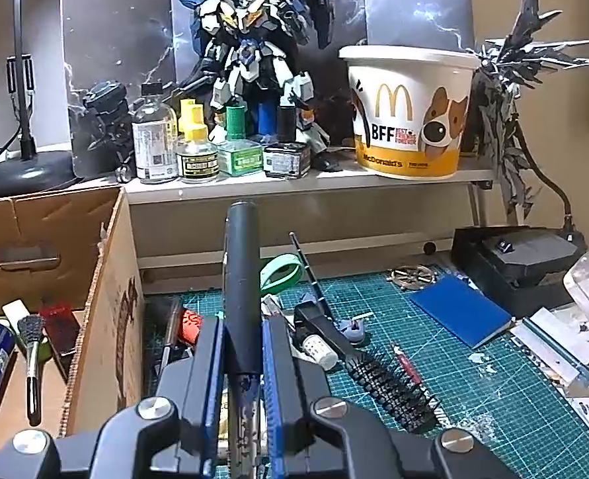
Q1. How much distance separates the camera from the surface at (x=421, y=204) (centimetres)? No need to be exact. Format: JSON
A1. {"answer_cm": 63}

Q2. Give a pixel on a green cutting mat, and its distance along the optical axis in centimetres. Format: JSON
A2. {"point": [477, 417], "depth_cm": 31}

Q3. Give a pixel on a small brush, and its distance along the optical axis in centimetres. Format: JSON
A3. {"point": [32, 358], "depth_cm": 32}

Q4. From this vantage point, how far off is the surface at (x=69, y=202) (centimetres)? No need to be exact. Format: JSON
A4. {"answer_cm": 38}

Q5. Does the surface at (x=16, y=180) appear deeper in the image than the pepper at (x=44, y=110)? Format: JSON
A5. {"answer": null}

